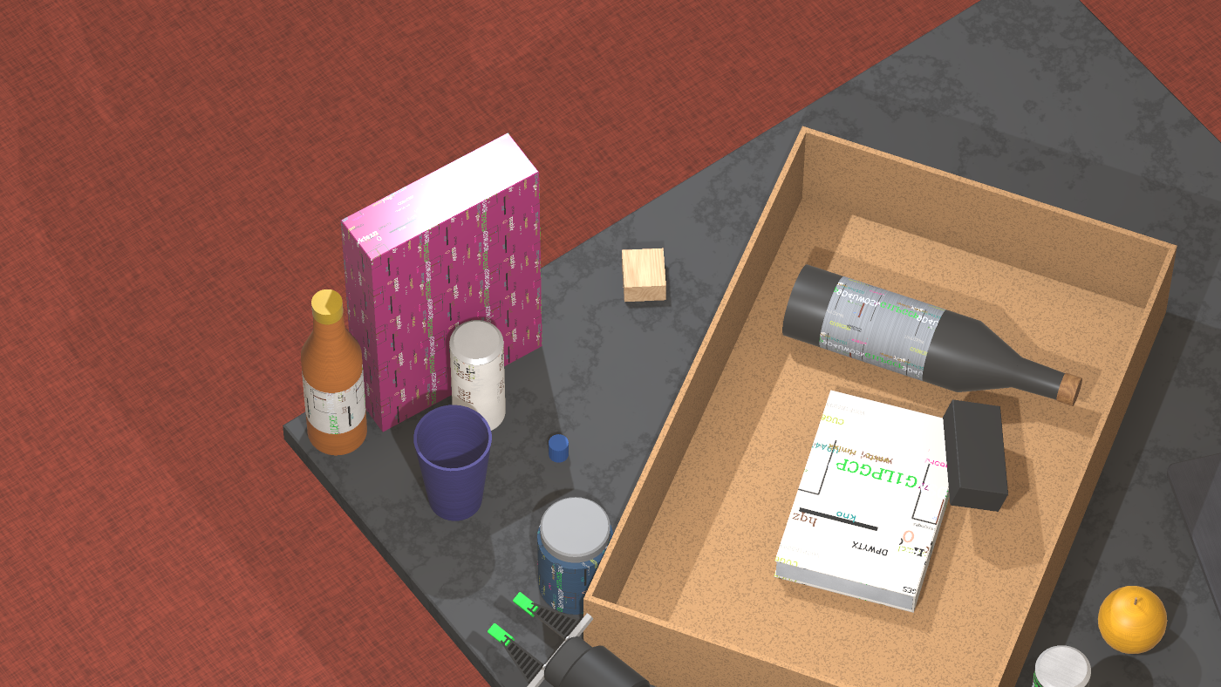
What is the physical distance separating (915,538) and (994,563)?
0.086 metres

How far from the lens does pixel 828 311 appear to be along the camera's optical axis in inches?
200.23

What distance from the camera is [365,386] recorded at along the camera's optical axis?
16.619ft

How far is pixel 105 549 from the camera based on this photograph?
609.8 cm

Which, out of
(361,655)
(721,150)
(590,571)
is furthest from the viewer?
(721,150)

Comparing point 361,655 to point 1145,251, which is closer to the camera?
point 1145,251

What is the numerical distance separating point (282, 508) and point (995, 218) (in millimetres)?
1304

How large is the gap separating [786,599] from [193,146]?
168.2 centimetres

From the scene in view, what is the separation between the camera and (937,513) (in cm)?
500.1

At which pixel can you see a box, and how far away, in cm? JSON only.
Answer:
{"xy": [443, 274], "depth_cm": 493.2}

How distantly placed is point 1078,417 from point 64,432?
157.5 centimetres

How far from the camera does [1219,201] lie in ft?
17.222

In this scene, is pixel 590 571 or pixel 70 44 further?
pixel 70 44

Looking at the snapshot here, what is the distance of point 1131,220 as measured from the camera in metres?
5.236

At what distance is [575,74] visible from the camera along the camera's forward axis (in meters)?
6.489

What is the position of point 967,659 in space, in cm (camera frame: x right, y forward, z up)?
(34.8, 494.5, -30.8)

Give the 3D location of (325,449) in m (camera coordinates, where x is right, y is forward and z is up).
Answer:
(-0.285, 5.071, -0.106)

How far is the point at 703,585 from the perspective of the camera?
16.374 ft
